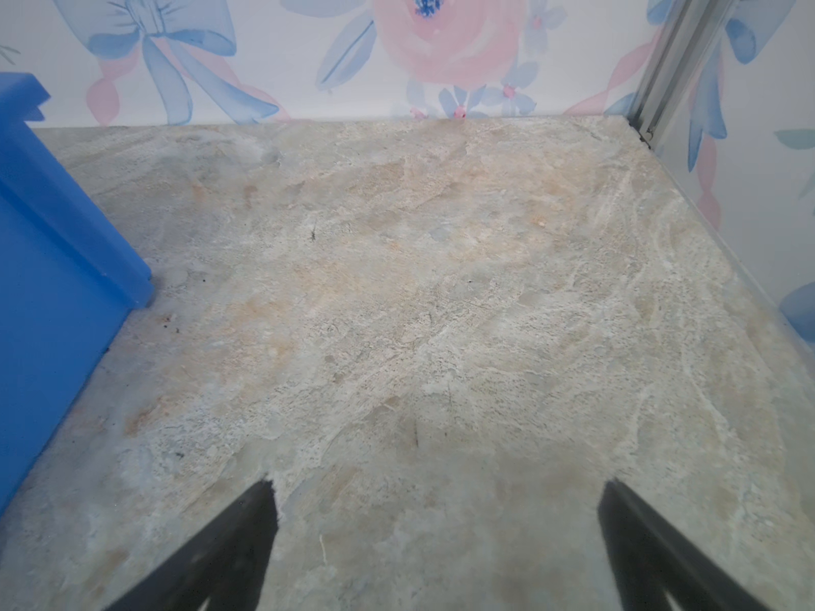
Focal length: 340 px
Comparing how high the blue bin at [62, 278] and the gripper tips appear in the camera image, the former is higher.
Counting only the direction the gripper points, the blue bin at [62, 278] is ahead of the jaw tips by 10 cm.
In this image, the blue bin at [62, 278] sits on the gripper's left.
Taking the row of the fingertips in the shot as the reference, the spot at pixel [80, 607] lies below it.
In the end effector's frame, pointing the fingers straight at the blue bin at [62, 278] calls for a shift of 20 cm to the left and 2 cm up.
